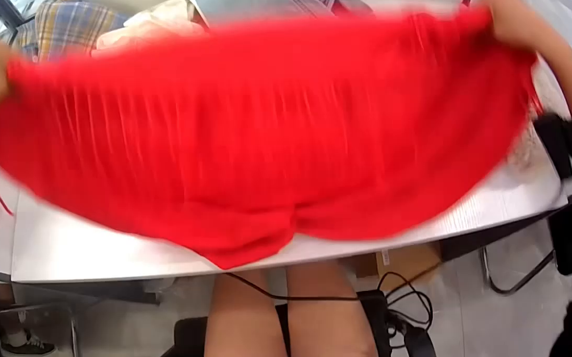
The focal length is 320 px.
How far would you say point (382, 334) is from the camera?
588 millimetres

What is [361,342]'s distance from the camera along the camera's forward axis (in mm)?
514

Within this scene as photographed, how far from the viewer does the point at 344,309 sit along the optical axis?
54.8 cm

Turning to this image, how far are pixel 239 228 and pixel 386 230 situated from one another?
18.3cm

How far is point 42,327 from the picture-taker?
69.33 inches

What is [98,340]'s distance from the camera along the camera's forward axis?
0.93 metres

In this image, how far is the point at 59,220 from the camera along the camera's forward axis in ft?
1.31

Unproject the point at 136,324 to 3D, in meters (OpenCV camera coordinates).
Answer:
(-0.518, 0.526, 0.971)

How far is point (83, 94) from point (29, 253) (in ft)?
1.11

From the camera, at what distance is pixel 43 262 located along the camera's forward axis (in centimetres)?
37.3

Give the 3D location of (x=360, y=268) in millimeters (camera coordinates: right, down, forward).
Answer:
(232, 261, 927)

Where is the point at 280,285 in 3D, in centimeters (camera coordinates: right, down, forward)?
(-0.5, 21.6, 62.9)

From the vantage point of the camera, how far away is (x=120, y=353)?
36.88 inches

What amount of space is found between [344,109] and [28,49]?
0.51m

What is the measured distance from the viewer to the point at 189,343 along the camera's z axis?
561 mm
